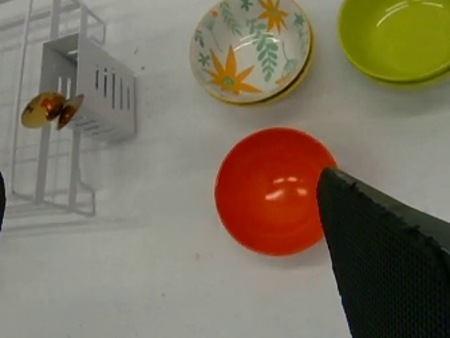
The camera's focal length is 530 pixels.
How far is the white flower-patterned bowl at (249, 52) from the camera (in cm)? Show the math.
Actual span ≈ 12.1 cm
Opposite edges: (206, 91), (295, 2)
Span in pixels = √((295 - 206)² + (91 - 2)²) = 126 px
Depth = focal length × actual span / span in pixels = 530 × 12.1 / 126 = 50.9 cm
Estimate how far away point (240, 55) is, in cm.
55.7
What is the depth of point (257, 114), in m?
0.551
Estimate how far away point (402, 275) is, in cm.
9.6
